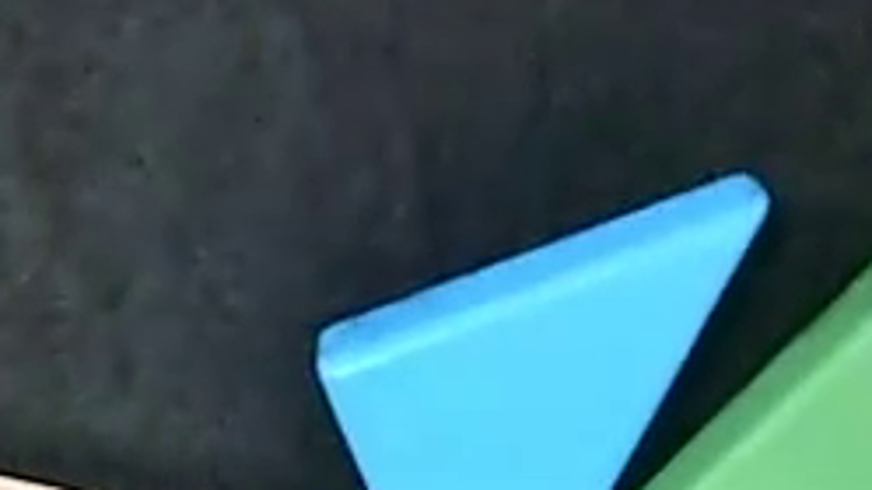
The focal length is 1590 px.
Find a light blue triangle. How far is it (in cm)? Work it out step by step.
Pixel: (527, 421)
Edges: (373, 312), (632, 458)
Size in the image = sqrt((632 - 373)**2 + (458 - 312)**2) = 297 px
Actual size ~ 2.3 cm
Distance = focal length * actual size / size in the image = 1590 * 2.3 / 297 = 12.3 cm
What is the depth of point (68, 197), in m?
0.124
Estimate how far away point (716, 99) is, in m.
0.117
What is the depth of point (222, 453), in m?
0.133
